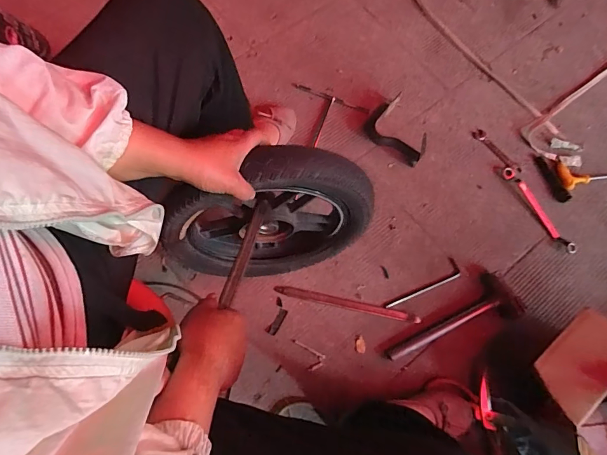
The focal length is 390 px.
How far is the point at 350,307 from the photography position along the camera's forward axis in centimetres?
79.7

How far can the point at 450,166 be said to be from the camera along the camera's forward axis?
917 mm

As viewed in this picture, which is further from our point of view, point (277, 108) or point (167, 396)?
point (277, 108)

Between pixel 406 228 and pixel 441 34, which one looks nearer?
pixel 406 228

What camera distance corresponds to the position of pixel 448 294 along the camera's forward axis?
2.679ft

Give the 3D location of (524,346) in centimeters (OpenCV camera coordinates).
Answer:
(42.5, 22.9, 75.4)

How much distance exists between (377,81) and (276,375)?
0.72 metres

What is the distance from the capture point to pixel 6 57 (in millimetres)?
292

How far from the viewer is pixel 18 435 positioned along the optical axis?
165 mm

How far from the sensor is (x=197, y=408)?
319mm

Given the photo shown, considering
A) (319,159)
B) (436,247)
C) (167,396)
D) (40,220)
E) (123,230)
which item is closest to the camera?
(40,220)

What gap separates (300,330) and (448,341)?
0.975 ft

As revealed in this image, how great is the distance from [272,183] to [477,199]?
1.894 feet

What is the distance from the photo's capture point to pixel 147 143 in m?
0.40

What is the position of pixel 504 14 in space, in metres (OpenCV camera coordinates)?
(0.543, -0.575, 1.057)

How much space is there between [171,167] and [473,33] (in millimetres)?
974

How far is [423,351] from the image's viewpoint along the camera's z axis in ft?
2.55

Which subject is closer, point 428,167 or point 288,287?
point 288,287

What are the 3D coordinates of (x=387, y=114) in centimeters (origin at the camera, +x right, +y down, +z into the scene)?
(20.3, -27.2, 94.4)

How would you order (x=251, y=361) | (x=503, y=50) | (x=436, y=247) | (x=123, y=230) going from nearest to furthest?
(x=123, y=230) < (x=251, y=361) < (x=436, y=247) < (x=503, y=50)

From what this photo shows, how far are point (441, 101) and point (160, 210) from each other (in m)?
0.80

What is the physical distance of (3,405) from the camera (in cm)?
16.5

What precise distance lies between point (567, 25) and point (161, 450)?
1357mm
